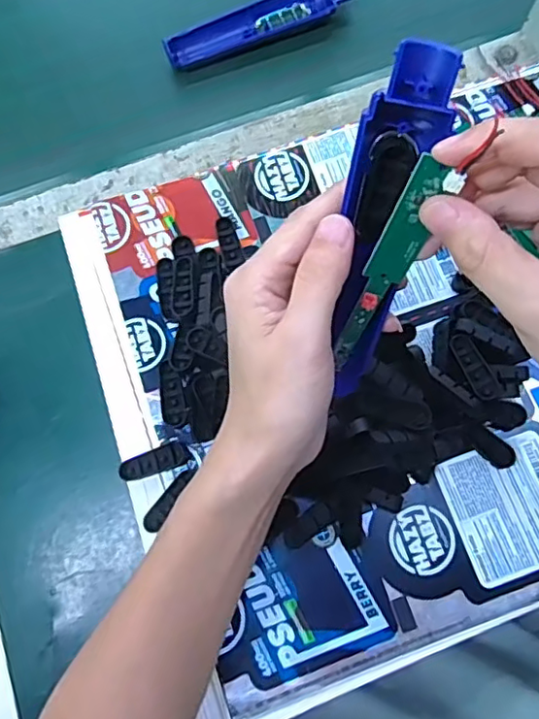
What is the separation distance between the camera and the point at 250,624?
15.55 inches

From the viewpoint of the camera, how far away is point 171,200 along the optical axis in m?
0.459

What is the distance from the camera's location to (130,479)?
424 millimetres

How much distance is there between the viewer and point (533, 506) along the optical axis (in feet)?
1.329

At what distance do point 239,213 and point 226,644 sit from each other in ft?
0.986

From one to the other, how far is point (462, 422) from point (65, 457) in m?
0.279

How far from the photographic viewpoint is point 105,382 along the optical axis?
44.5 centimetres

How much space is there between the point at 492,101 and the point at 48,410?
0.428m

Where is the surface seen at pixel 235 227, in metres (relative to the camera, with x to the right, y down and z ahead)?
(-0.026, -0.104, 0.455)

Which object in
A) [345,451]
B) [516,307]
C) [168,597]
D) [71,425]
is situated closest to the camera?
[516,307]

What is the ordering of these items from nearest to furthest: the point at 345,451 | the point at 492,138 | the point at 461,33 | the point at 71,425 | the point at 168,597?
the point at 492,138 < the point at 168,597 < the point at 345,451 < the point at 71,425 < the point at 461,33

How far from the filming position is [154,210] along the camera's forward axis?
457 millimetres

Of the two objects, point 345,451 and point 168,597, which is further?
point 345,451

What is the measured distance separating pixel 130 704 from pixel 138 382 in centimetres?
20.4

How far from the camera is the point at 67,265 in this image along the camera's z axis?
18.27 inches

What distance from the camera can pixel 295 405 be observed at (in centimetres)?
26.0

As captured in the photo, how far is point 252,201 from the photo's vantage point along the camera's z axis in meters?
0.460

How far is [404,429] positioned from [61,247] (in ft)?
0.968

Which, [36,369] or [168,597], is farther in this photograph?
[36,369]

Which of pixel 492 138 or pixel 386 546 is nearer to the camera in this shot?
pixel 492 138

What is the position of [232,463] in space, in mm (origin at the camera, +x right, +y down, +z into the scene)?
(-17, 47, 279)

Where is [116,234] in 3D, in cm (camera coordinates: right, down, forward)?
(-11.7, -9.7, 45.2)
